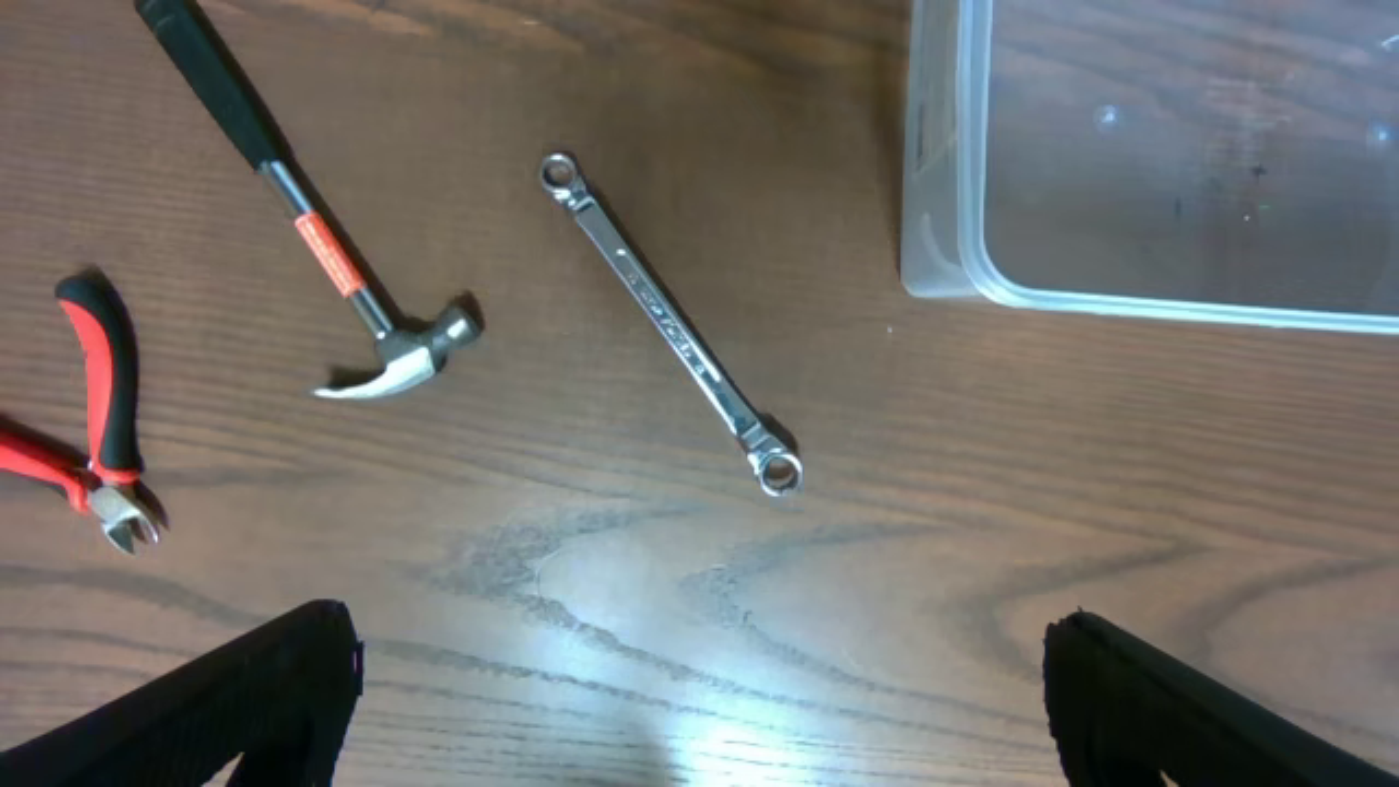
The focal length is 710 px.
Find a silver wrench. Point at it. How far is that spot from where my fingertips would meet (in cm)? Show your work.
Where the fingertips would meet: pixel (697, 646), depth ≈ 9.5 cm
Silver wrench: pixel (774, 460), depth ≈ 29.5 cm
Ahead = object depth − fingertip depth = 29.5 − 9.5 = 20.0 cm
Right of the fingertips ≈ 3.0 cm
Down from the fingertips ≈ -0.7 cm
Straight-line distance = √(ahead² + right² + down²) = √(20.0² + 3.0² + (-0.7)²) = 20.2 cm
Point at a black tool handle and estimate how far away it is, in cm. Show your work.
Position in the image: (90, 298)
Edges: (86, 275), (130, 482)
Size in the image = √((130 − 86)² + (482 − 275)²) = 212 px
Physical size ≈ 8.5 cm
Distance from the camera = focal length × physical size ÷ size in the image = 710 × 8.5 ÷ 212 = 28.5 cm
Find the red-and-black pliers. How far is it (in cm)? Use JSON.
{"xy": [99, 484], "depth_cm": 28.1}
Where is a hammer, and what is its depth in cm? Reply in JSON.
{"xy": [409, 350], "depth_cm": 27.9}
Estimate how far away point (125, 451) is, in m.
0.282
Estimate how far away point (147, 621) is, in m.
0.288
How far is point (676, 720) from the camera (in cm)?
29.8
